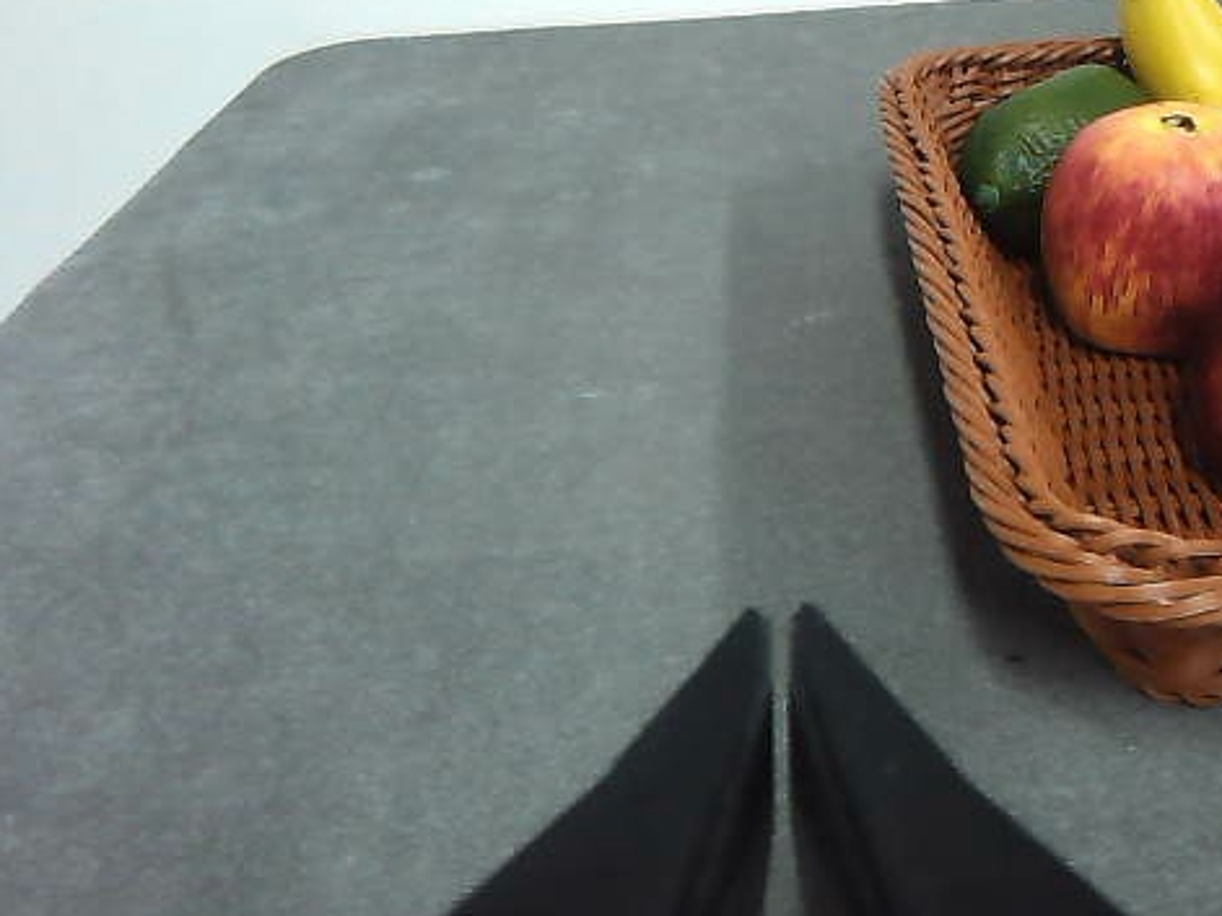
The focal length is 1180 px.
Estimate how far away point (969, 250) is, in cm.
31.8
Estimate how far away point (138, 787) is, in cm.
25.5
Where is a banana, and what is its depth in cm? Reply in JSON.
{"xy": [1186, 48], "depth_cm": 39.4}
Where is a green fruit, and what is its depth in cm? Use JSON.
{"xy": [1018, 138], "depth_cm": 38.6}
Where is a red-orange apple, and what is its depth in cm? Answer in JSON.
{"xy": [1168, 195], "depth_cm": 31.6}
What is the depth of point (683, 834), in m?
0.080
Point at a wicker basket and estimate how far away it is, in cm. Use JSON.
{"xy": [1215, 603], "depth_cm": 20.5}
